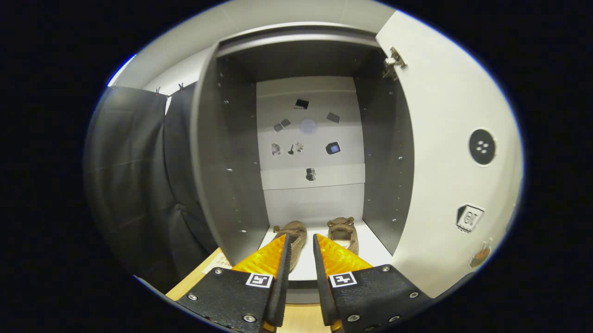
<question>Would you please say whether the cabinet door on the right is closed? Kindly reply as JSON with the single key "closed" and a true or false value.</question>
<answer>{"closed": false}</answer>
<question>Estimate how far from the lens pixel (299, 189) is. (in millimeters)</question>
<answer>around 487 mm</answer>
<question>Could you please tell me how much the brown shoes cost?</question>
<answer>I can't tell the price of the shoes from this photo.</answer>
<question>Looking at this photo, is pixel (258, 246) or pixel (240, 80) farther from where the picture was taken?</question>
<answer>pixel (258, 246)</answer>
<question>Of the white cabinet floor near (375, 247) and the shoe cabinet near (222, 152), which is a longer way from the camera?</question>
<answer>the white cabinet floor</answer>
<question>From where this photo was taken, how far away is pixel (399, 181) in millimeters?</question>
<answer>around 268 mm</answer>
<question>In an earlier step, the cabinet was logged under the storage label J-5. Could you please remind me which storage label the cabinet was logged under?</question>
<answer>The cabinet was logged under the storage label J-5.</answer>
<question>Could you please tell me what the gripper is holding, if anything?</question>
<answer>Nothing; it appears empty</answer>
